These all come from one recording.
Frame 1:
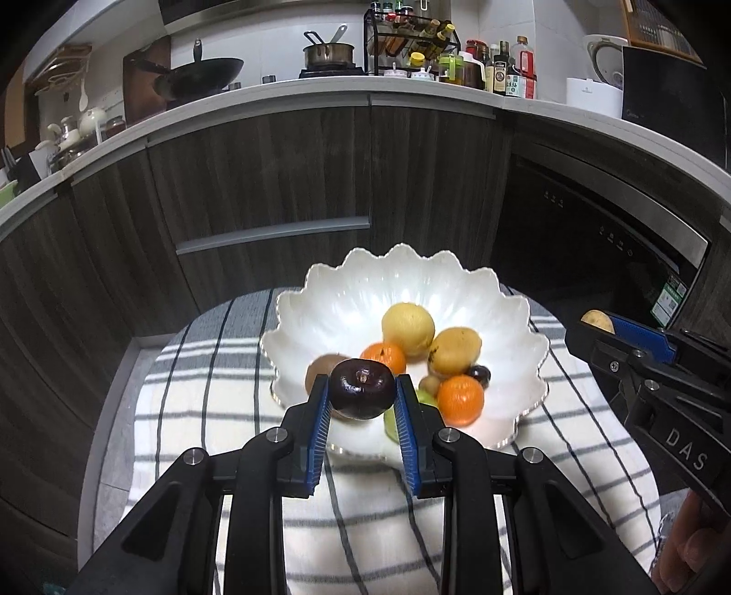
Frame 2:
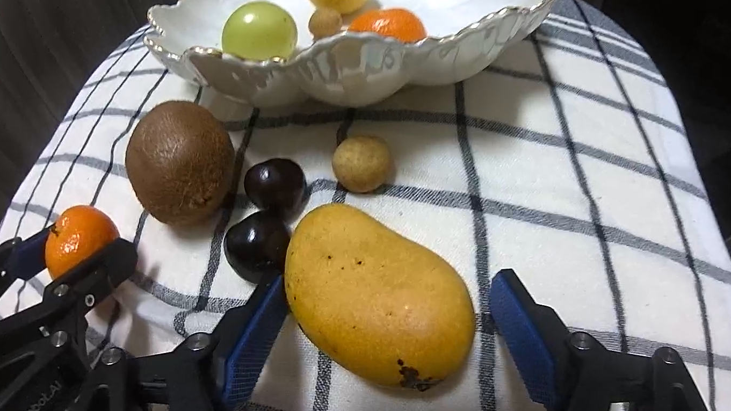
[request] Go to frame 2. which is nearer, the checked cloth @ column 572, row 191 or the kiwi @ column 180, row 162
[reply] the kiwi
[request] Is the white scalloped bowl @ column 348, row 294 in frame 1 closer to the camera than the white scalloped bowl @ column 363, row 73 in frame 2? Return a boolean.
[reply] false
